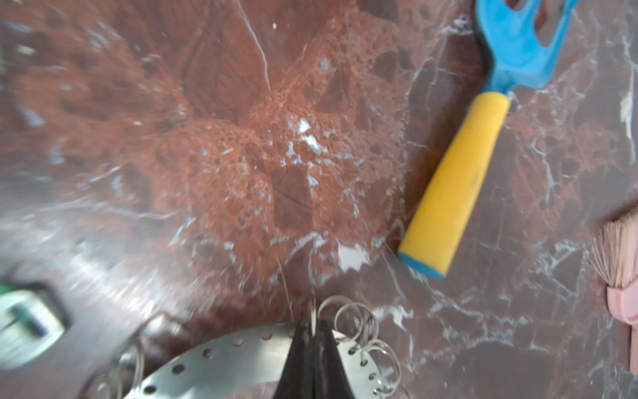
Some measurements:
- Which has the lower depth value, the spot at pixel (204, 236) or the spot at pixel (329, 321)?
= spot at pixel (204, 236)
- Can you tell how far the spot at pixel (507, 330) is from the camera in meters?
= 0.179
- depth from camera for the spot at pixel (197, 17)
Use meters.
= 0.092
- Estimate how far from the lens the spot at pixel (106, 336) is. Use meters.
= 0.093
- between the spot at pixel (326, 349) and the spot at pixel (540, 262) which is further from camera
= spot at pixel (540, 262)
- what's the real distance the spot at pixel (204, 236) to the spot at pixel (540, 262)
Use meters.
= 0.253
